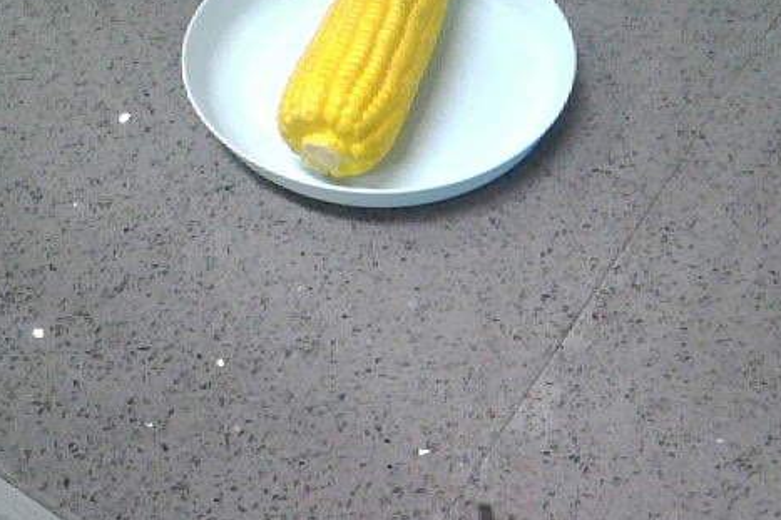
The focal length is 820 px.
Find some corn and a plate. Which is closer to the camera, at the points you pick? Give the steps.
Corn: pixel (363, 74), depth ≈ 34.3 cm
Plate: pixel (507, 74), depth ≈ 41.1 cm
Compare the depths: 34.3 < 41.1
Answer: corn
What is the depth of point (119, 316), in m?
0.329
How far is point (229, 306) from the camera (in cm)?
33.4
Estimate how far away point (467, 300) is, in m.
0.342
